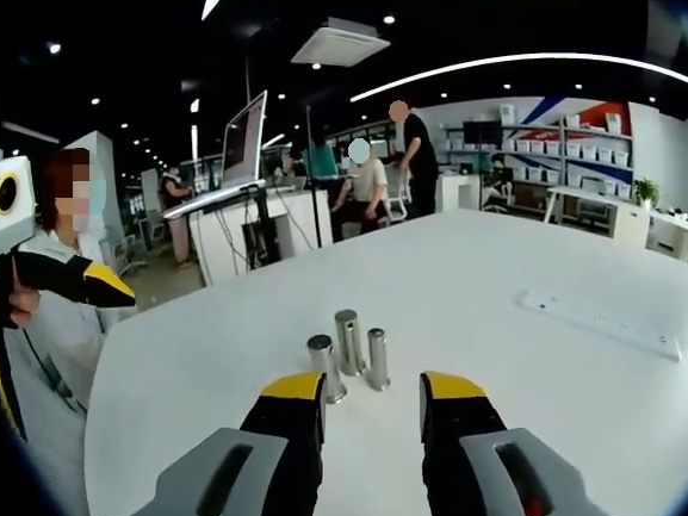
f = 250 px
(1) In terms of depth, which comes first from the camera: the pins near x=347, y=349 or pixel x=484, y=196? Tell me briefly.
Solution: Pretty sure it's the pins near x=347, y=349.
(2) Determine whether pixel x=342, y=215 or pixel x=262, y=384 is closer to the camera. Tell me briefly.
Solution: Pixel x=262, y=384, it seems.
(3) Pixel x=530, y=225 and pixel x=314, y=321: which one is nearer to the camera? Tell me briefly.
Solution: Pixel x=314, y=321 is in front.
